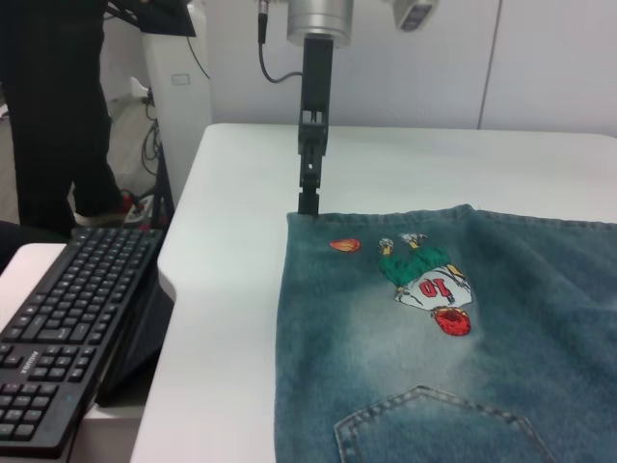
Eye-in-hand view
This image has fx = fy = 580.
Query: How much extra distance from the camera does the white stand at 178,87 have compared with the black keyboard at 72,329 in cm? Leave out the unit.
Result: 87.0
